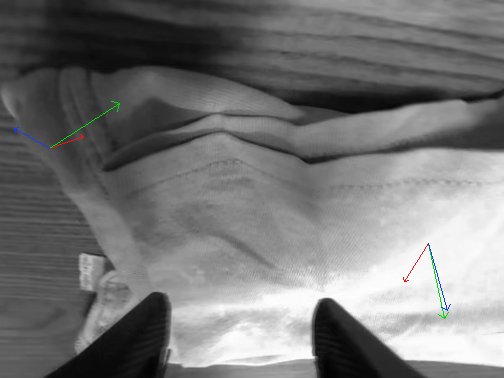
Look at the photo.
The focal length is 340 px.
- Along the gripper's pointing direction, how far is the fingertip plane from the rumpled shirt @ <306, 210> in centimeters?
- 4.1 cm
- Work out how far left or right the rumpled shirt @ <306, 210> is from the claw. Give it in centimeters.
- 2.4 cm to the right
